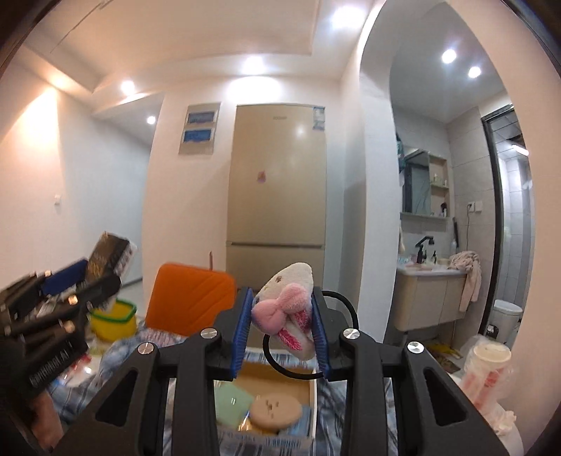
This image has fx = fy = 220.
pixel (x=460, y=279) or pixel (x=158, y=162) farther away	Pixel (x=158, y=162).
3D dist pixel (x=432, y=116) to pixel (x=132, y=155)	407.1 centimeters.
the yellow tub z distance from camera	36.9 centimeters.
